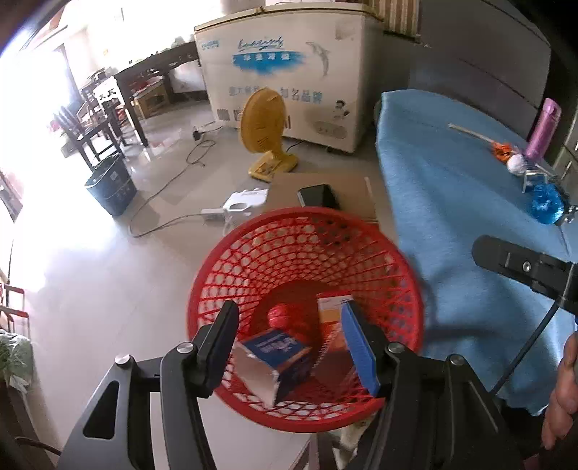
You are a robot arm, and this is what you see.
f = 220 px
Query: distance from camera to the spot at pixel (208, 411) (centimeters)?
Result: It's roughly 57.6 cm from the lens.
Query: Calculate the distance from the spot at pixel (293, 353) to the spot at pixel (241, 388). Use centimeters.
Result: About 7.3 cm.
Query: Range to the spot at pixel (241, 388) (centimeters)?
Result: 18.5 cm or so.
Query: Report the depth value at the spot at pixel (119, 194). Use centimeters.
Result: Depth: 103.8 cm.
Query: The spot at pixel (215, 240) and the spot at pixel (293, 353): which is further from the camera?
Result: The spot at pixel (215, 240) is further away.
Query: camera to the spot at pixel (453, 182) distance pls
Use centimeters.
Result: It's roughly 21.7 cm from the lens.
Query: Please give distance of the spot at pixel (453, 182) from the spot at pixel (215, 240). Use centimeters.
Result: I'd say 90.4 cm.
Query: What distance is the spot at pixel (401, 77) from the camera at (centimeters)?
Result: 96.3 cm from the camera.
